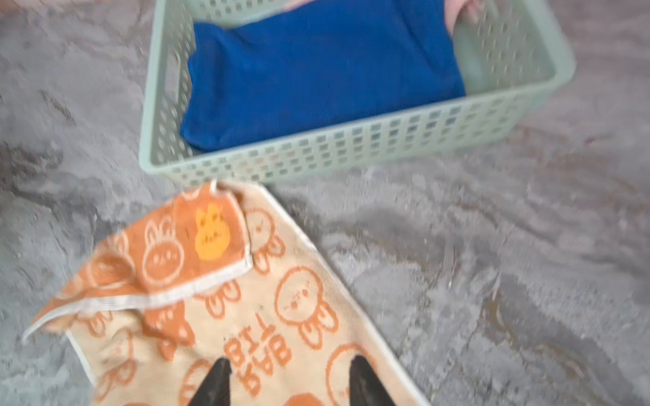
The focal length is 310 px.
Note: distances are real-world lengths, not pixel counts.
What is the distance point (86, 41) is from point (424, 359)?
0.62 m

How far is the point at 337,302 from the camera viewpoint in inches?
10.96

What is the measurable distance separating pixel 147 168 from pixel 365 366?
24.9 centimetres

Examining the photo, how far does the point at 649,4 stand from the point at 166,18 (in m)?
0.48

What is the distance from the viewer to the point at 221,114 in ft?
1.05

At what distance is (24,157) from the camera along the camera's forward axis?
394 millimetres

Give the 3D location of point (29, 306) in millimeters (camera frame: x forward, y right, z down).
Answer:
(318, -337, 110)

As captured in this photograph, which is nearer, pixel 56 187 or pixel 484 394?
pixel 484 394

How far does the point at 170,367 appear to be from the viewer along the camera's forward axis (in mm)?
278

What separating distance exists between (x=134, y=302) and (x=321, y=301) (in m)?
0.19

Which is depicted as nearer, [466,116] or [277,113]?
[466,116]

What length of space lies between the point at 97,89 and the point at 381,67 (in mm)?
403

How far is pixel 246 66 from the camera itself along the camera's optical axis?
1.112 feet

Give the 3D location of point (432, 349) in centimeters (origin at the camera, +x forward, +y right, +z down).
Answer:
(25.8, 8.2, 10.8)

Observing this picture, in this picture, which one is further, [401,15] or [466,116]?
[401,15]

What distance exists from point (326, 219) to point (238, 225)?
8.8cm

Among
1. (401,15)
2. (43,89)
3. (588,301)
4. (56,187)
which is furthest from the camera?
(43,89)

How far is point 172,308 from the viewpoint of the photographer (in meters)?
0.30

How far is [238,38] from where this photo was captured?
35.1cm

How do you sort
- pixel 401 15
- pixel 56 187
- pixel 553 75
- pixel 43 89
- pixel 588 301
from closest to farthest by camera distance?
pixel 553 75 < pixel 588 301 < pixel 401 15 < pixel 56 187 < pixel 43 89

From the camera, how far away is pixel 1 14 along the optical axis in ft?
1.76

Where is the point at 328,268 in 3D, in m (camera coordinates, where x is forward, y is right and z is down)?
(0.289, 0.000, 0.057)

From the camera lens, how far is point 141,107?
39.2 centimetres
